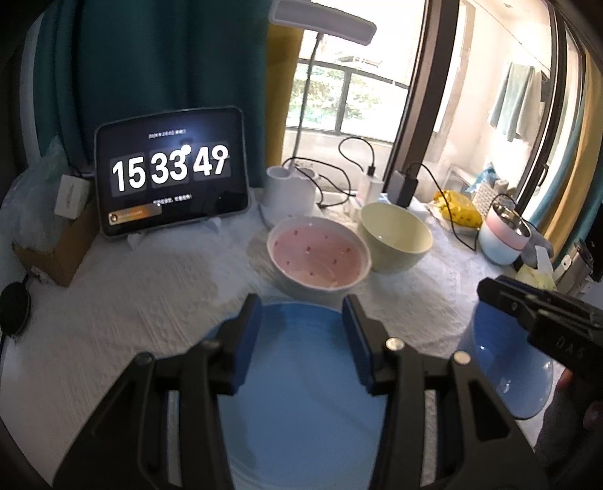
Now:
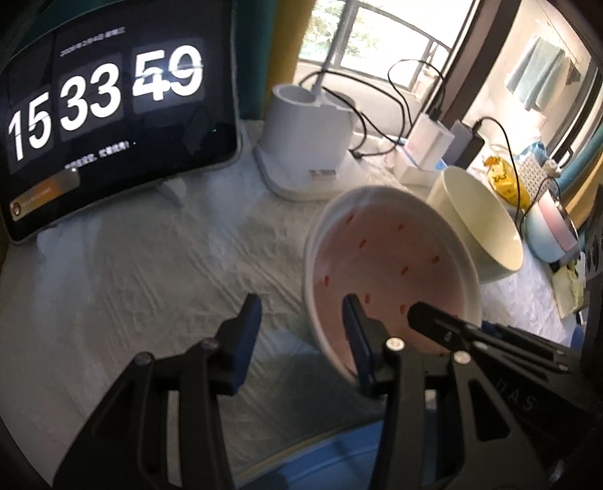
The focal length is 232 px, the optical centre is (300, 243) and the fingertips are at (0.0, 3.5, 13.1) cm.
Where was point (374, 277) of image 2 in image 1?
[318, 266]
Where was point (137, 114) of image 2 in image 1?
[196, 181]
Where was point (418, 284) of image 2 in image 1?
[342, 267]
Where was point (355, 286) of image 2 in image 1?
[307, 271]
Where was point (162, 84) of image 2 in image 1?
[208, 166]
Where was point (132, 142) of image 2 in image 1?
[192, 195]
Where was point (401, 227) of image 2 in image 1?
[326, 236]
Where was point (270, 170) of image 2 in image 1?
[266, 215]
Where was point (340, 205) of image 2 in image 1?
[285, 224]
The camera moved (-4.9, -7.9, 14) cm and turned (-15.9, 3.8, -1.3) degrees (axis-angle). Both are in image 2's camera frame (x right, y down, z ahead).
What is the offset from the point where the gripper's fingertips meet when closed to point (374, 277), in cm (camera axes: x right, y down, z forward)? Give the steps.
In image 1: (318, 266)
Lens distortion: small
Without the rotation = (318, 266) rotated by (15.9, -3.8, 1.3) degrees = (303, 201)
Parallax in y = 201 - 277 = -76 px
Pixels from centre = 201 - 243 = -42 px
Depth = (focal length × move down - pixels from centre × move ahead) / parallax = (232 × (-7.9) - (-42) × 14) / (-76) = (-1832.8 - (-588)) / (-76) = -1244.8 / (-76) = 16.4 cm
Right of the camera ≈ 5.5 cm
Down from the camera ≈ 2.5 cm
Offset = (right, down, depth) - fingertips = (5.5, 2.5, 16.4) - (0.0, 3.5, 13.1) = (5.5, -1.0, 3.3) cm
Between the fingers? no
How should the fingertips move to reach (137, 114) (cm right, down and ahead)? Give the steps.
In image 1: (196, 181)
Lens distortion: too large to triangulate
Depth ≈ 12.0 cm
Right of the camera ≈ -12.1 cm
Down from the camera ≈ -9.6 cm
Offset = (right, down, depth) - fingertips = (-12.1, -9.6, 12.0) - (0.0, 3.5, 13.1) = (-12.1, -13.1, -1.1) cm
Between the fingers? no
